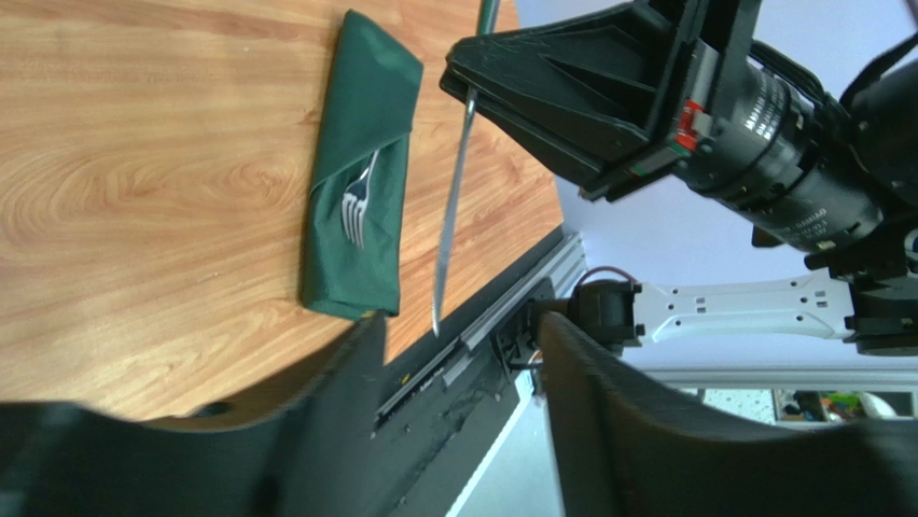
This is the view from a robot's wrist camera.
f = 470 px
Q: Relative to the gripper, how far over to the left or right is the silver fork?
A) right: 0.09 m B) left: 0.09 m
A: B)
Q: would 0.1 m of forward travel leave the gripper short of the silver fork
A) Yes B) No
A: A)
